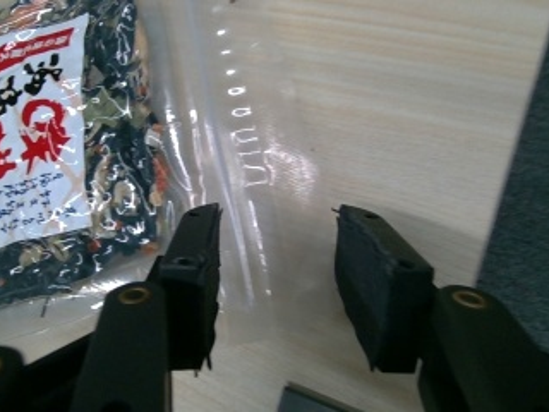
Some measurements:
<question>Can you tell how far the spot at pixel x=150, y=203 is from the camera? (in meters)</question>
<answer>0.129 meters</answer>
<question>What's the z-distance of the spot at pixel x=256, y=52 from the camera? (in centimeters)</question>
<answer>14.8 centimeters</answer>
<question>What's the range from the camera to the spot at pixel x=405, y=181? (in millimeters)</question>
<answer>124 millimeters</answer>
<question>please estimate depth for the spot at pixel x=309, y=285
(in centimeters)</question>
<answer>12.3 centimeters</answer>
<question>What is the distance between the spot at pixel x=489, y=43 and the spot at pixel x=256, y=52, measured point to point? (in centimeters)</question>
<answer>8.1 centimeters</answer>
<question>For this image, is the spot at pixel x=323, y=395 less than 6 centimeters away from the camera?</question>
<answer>no</answer>
